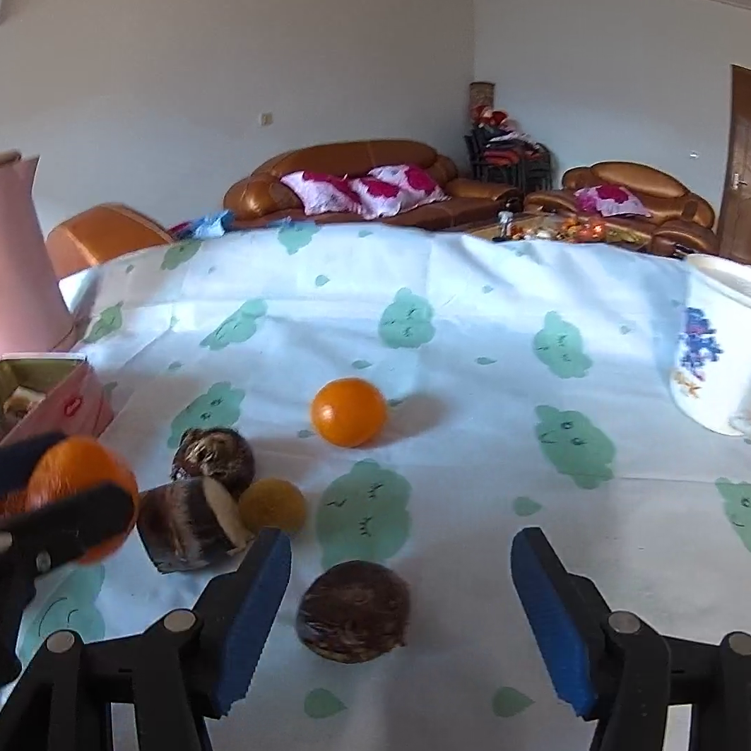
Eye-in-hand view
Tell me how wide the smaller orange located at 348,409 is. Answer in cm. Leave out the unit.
3.9
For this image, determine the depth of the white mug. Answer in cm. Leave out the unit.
20.0
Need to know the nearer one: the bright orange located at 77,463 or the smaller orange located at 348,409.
bright orange
